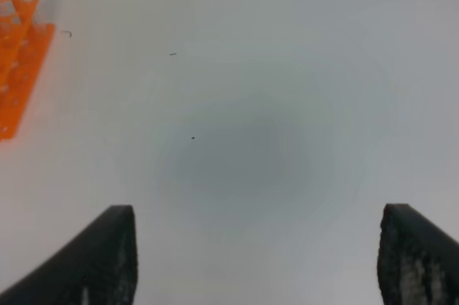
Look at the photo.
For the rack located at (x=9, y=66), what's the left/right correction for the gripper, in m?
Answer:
left by 0.213 metres
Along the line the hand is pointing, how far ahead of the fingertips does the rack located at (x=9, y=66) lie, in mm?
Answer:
330 millimetres
